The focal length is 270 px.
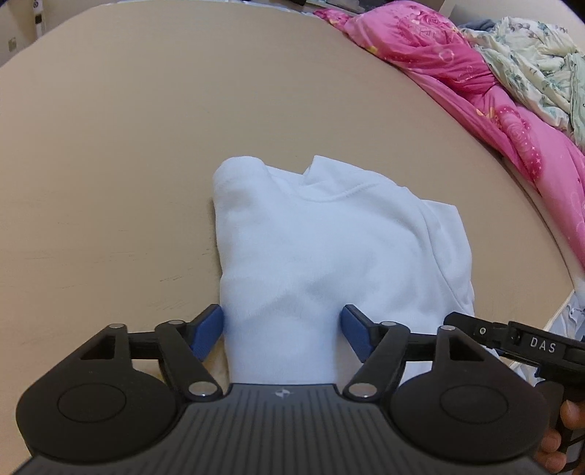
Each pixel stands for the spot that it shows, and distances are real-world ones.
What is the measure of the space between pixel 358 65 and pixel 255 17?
443mm

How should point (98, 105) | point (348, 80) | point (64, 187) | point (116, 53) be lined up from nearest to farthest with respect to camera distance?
point (64, 187) < point (98, 105) < point (116, 53) < point (348, 80)

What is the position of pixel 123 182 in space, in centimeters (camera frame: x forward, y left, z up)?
(22.9, 15.8, 6.2)

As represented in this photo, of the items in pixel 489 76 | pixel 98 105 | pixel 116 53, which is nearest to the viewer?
pixel 98 105

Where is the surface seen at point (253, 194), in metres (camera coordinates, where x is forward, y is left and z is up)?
(0.185, 0.021, 0.035)

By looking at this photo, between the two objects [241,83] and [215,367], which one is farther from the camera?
[241,83]

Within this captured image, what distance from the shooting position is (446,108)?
70.7cm

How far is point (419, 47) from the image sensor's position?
69.9 centimetres

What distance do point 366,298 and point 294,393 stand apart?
11.9 centimetres

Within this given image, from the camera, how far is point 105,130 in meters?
0.259

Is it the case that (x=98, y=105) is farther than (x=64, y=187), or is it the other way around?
(x=98, y=105)

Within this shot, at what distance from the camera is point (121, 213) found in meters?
0.212

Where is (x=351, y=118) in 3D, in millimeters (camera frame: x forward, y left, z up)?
(421, -115, 217)

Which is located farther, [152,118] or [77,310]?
[152,118]

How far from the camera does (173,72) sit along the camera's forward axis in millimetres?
366

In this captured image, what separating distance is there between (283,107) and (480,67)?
88.3 centimetres

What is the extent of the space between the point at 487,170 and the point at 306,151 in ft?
1.804

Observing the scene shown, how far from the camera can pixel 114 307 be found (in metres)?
0.171

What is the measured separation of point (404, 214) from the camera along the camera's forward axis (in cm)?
20.3

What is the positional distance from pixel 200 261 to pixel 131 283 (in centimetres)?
6.0

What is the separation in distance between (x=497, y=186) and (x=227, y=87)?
0.644 m

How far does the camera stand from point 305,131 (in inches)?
13.91

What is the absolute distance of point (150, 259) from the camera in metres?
0.200
